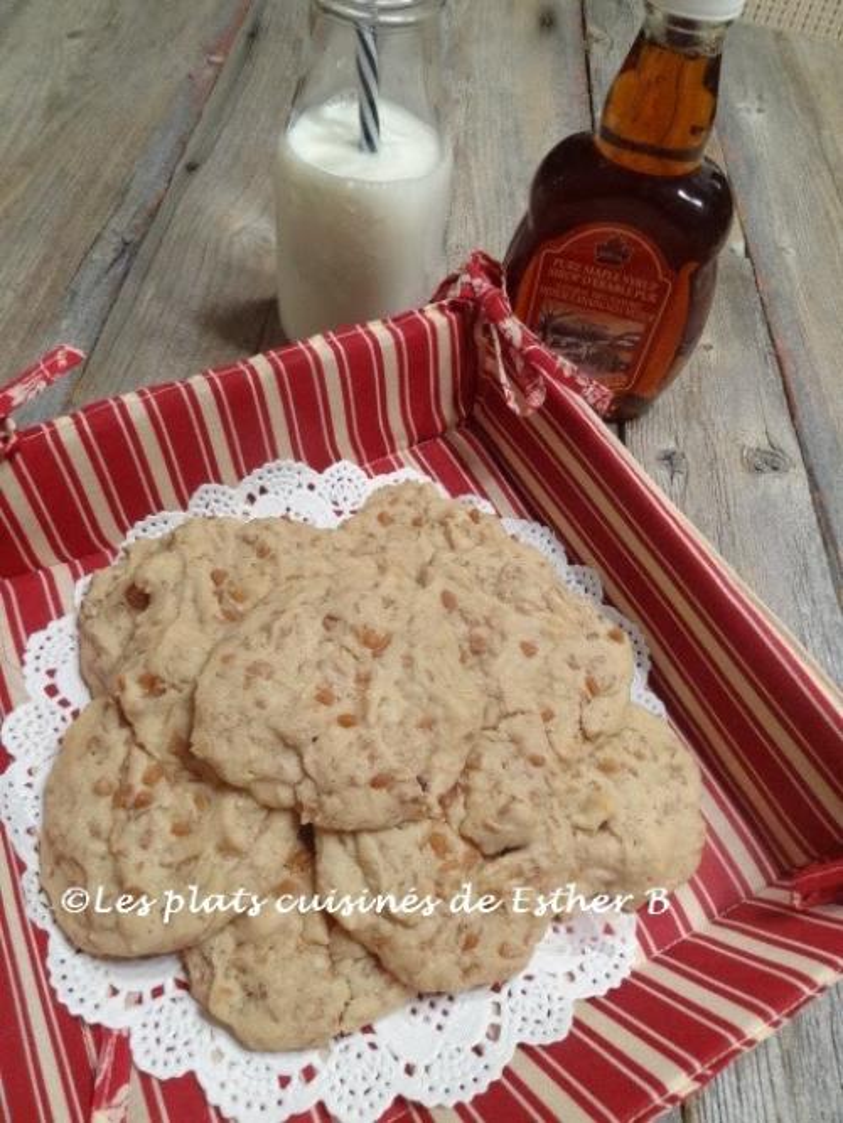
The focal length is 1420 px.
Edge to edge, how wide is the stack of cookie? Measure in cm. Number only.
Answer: 17.8
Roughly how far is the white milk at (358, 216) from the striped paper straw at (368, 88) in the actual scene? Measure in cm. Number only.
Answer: 4.5
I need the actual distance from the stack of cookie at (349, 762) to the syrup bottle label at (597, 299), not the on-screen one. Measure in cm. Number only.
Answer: 21.2
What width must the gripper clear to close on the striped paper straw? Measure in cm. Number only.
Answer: 0.6
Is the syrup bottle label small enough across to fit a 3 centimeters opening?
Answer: No.
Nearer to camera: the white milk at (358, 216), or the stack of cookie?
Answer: stack of cookie
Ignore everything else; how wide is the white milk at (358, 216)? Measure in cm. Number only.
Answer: 6.3
